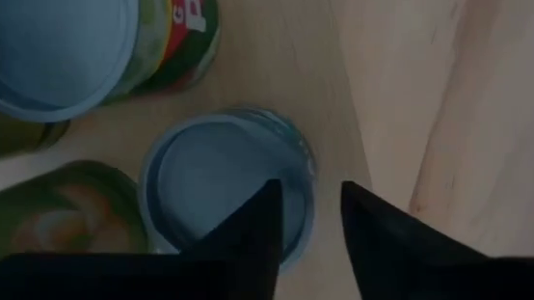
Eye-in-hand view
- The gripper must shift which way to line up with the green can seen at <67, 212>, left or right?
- Left.
